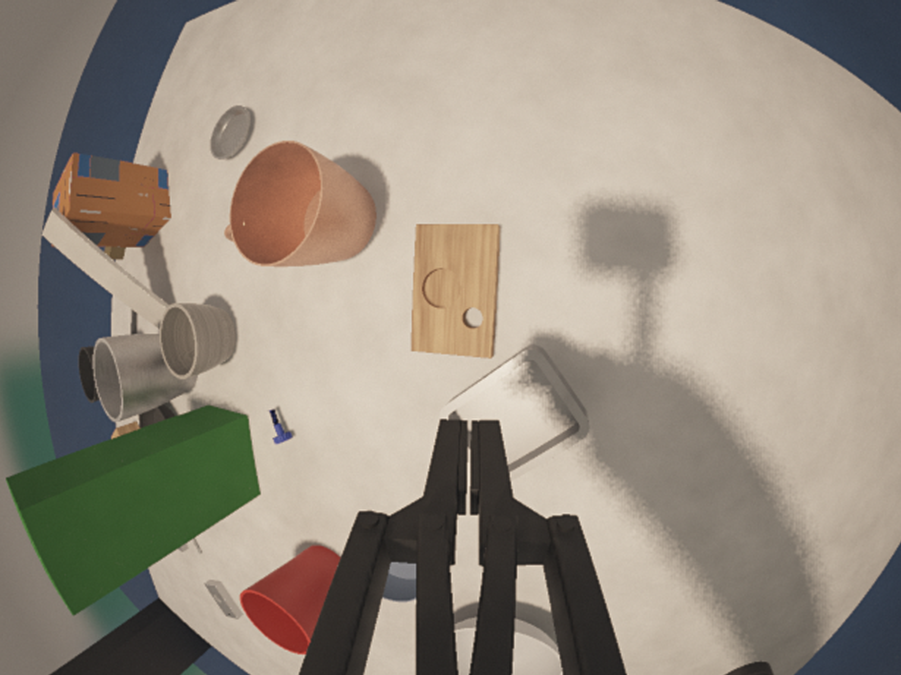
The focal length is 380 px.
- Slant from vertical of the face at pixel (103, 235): 0°
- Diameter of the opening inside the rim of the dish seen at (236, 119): 5.7 cm
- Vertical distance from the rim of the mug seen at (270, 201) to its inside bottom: 7.8 cm
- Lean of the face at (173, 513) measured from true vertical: 0°
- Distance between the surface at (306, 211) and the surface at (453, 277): 14.3 cm
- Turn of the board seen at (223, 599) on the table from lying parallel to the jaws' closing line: 68°
